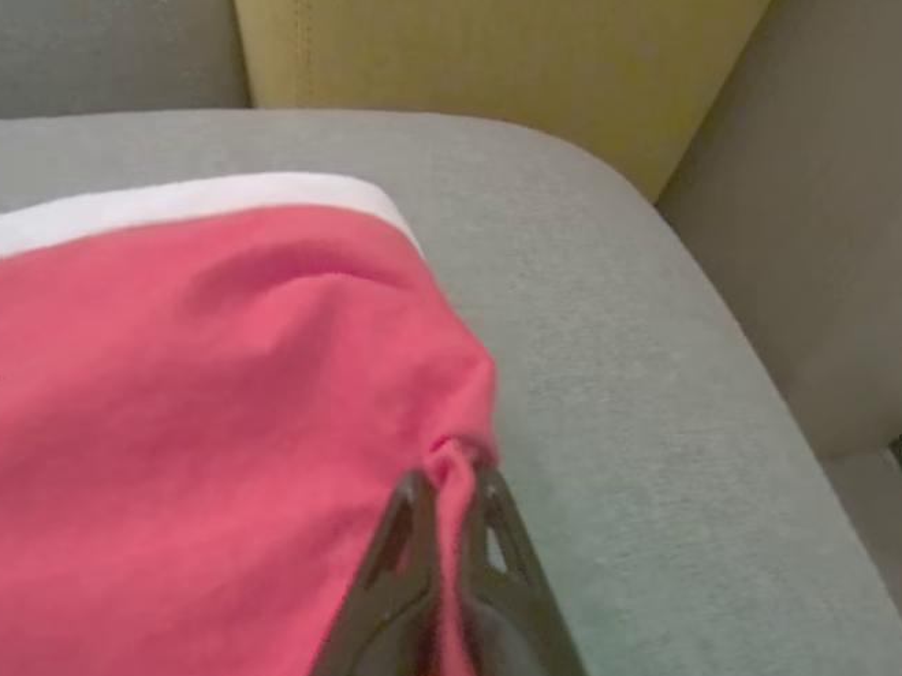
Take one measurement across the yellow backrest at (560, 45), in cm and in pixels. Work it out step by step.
Physical span ~ 29.9 cm
Opposite edges: (242, 45), (745, 45)
Apparent span = 745 - 242 = 503 px
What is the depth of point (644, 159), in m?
0.451
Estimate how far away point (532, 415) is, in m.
0.202
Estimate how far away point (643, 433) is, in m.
0.208
